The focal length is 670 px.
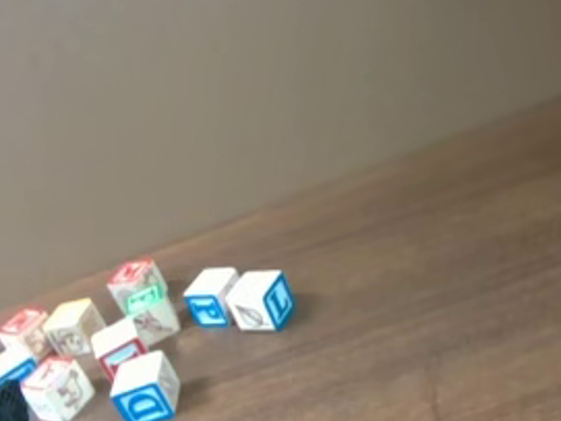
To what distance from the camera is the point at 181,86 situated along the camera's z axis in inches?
23.59

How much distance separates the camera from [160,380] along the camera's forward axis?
0.423 m

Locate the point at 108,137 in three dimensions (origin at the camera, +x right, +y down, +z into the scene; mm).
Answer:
(-150, -65, 613)

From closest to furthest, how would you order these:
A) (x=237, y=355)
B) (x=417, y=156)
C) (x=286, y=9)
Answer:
(x=237, y=355)
(x=286, y=9)
(x=417, y=156)

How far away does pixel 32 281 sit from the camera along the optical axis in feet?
2.181

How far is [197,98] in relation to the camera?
60.4 cm

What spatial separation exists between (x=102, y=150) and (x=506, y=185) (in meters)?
0.353

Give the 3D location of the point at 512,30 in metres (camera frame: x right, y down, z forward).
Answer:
(0.216, -0.167, 0.597)

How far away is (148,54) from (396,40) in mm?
219

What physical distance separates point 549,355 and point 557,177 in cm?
19.5

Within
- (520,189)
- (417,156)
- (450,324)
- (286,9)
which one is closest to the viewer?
(450,324)

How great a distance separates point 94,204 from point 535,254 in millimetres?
398

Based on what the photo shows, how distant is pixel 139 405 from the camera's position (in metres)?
0.422

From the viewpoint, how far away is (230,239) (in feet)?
2.014

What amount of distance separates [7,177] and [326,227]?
0.944 ft

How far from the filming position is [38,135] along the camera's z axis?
0.609 m

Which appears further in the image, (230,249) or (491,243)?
(230,249)

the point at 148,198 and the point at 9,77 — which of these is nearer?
the point at 9,77

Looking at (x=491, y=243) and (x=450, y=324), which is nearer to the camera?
(x=450, y=324)

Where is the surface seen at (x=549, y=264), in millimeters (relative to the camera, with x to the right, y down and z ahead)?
(171, 34, 412)

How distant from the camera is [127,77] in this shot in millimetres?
593

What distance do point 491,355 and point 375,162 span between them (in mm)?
305

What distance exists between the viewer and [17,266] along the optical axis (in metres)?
0.658
